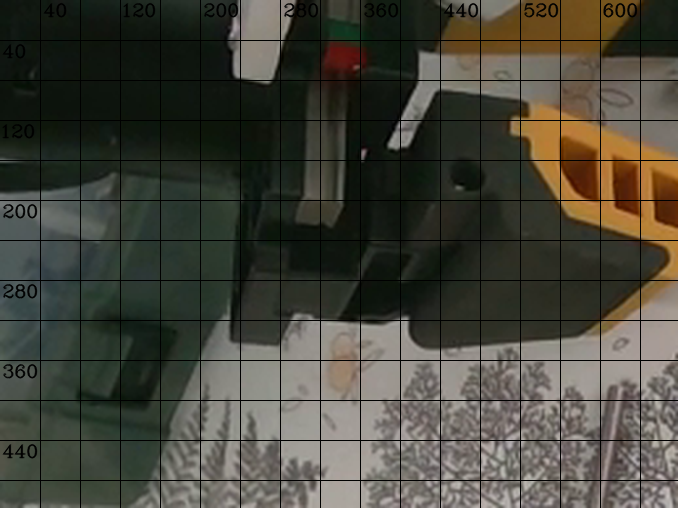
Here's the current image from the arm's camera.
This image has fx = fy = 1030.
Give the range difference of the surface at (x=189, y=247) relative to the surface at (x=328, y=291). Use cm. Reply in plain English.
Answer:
It's 13.4cm farther away.
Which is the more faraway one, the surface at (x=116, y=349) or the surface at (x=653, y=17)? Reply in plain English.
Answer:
The surface at (x=116, y=349) is more distant.
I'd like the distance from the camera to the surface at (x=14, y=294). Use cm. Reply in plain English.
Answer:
The surface at (x=14, y=294) sits about 36.2cm away.
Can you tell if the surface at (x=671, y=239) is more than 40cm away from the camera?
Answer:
No
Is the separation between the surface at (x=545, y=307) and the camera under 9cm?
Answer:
No
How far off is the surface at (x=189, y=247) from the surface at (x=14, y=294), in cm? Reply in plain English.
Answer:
Estimated: 7.9cm.
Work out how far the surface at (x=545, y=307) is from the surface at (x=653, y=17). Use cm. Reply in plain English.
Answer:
That's roughly 7.3cm.
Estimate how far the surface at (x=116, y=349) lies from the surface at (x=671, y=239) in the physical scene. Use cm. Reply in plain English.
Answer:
It's about 18.3cm.
